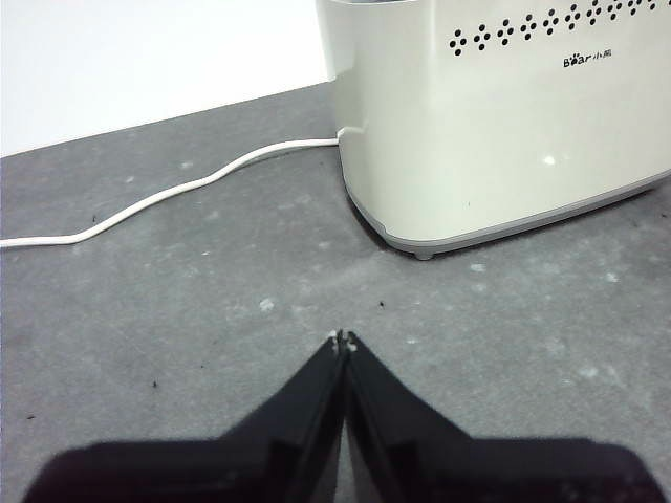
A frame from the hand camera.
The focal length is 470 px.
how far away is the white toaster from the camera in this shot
The white toaster sits about 27.3cm away.
